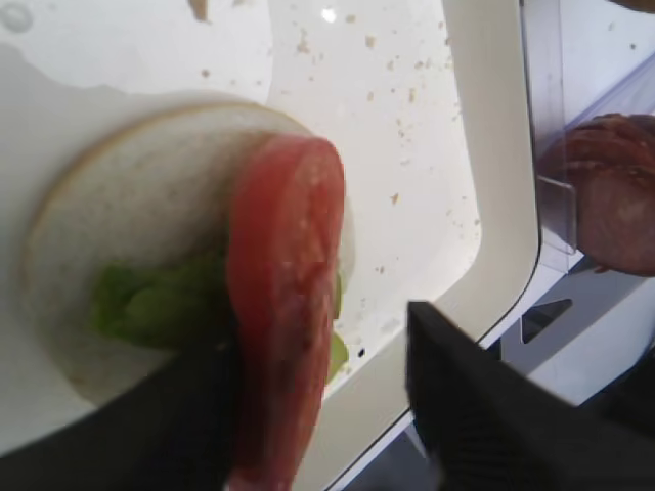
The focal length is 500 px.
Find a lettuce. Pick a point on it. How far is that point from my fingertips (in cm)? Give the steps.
Where the fingertips would meet: at (332, 337), depth ~ 12.1 cm
Lettuce: at (155, 306), depth ~ 11.8 cm
Forward = object depth - fingertip depth = 11.8 - 12.1 = -0.3 cm
Right of the fingertips ~ -4.2 cm
Down from the fingertips ~ -0.8 cm
Total distance = sqrt(forward**2 + right**2 + down**2) = sqrt((-0.3)**2 + (-4.2)**2 + (-0.8)**2) = 4.3 cm
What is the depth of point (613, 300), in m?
0.358
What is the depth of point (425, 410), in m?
0.104
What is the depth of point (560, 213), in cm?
21.7
